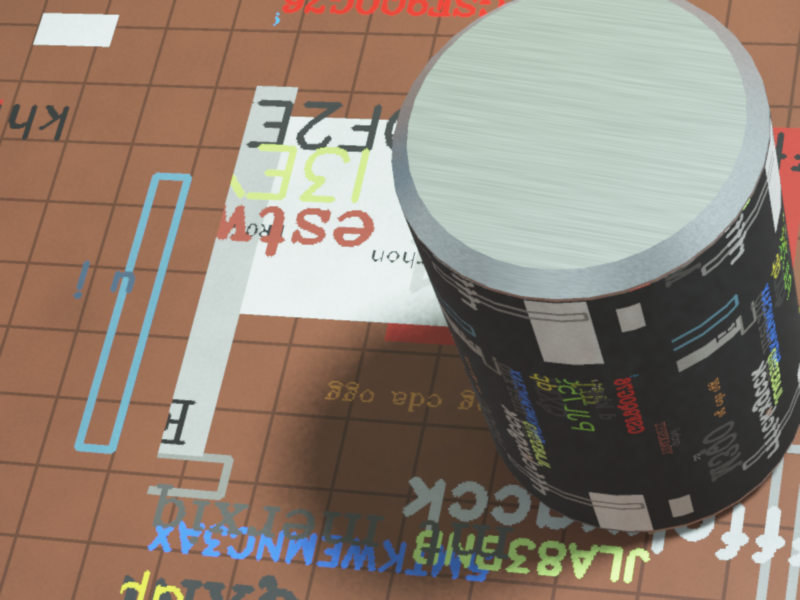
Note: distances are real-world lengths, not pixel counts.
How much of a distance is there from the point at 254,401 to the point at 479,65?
134 mm

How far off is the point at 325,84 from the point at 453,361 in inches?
3.67

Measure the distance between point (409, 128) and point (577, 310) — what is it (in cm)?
5.1

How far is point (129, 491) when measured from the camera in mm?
559

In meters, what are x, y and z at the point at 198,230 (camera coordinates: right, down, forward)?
(-0.051, -0.018, 0.594)

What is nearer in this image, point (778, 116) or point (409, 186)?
point (409, 186)

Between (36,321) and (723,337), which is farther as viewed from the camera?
(36,321)

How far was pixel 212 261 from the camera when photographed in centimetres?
58.8

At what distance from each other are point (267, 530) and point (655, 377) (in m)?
0.123

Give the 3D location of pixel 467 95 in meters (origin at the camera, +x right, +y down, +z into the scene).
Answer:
(0.013, -0.040, 0.459)

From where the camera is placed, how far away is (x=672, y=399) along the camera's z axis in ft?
1.546

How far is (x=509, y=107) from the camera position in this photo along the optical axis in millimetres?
456

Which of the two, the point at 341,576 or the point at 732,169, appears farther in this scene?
the point at 341,576

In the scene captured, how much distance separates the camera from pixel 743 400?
19.15 inches

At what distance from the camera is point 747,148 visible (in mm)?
440

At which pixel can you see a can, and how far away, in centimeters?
(609, 253), 43.3 centimeters

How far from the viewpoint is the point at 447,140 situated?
0.455 metres

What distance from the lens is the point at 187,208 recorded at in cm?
59.9
